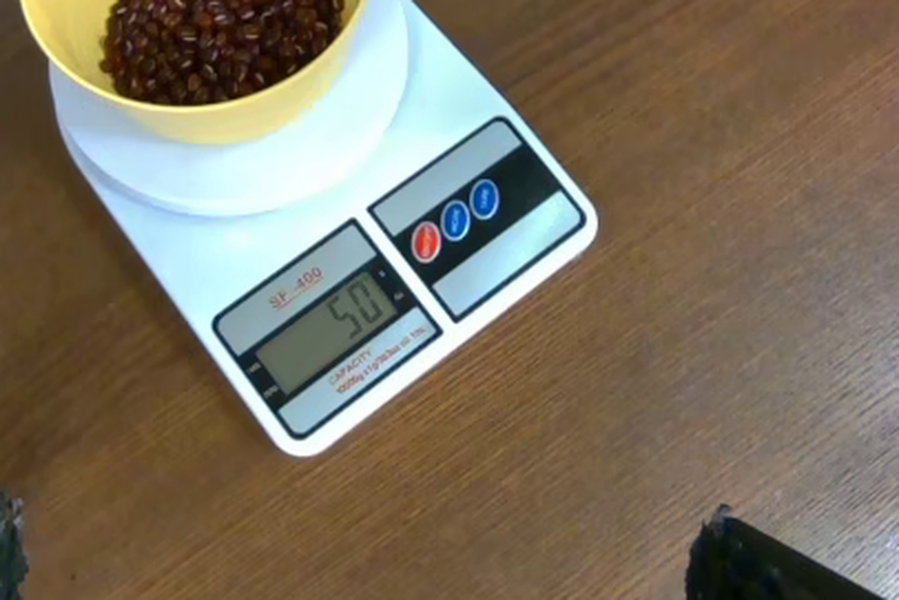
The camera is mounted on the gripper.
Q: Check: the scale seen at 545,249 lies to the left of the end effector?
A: no
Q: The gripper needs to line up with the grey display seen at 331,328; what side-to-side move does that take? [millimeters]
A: That's 13mm to the left.
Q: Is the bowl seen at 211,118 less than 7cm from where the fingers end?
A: no
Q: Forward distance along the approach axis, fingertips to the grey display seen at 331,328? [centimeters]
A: The grey display seen at 331,328 is 16.6cm ahead.
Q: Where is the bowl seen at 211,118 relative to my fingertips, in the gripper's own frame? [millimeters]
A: Move the gripper 49mm to the left, 23mm up and 157mm forward.
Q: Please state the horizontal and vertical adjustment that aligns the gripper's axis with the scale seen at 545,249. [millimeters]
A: You'd move 70mm to the right and 34mm down.
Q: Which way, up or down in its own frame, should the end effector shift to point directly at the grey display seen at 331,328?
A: It's down.
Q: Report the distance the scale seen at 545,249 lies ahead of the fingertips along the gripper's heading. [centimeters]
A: Still 18.8cm.
